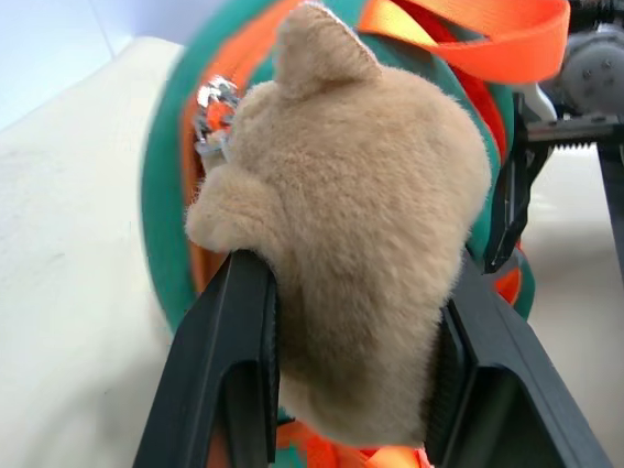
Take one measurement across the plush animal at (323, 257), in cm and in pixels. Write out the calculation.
Physical size ≈ 6.5 cm
Opposite edges: (285, 406), (375, 59)
Size in the image = sqrt((375 - 285)^2 + (406 - 59)^2) = 358 px
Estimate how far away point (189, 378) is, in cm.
6.0
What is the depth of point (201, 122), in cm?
11.9
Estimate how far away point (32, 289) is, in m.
0.399
